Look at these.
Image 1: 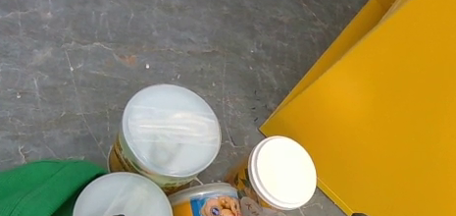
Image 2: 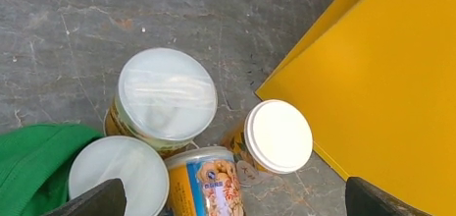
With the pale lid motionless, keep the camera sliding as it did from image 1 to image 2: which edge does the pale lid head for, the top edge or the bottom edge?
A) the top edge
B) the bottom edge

A) the top edge

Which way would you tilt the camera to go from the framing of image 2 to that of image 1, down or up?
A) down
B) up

B) up

